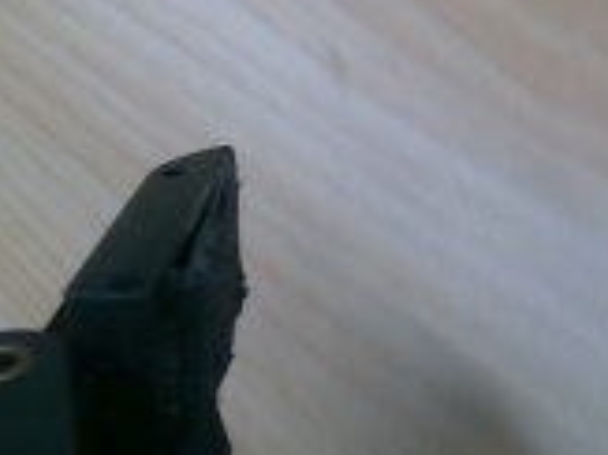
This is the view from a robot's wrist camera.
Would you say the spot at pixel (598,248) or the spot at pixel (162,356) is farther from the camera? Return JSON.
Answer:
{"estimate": "spot at pixel (598,248)"}
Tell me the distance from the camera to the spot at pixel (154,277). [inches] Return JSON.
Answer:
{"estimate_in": 2.8}
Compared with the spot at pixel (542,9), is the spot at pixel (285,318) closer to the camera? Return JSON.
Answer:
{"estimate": true}
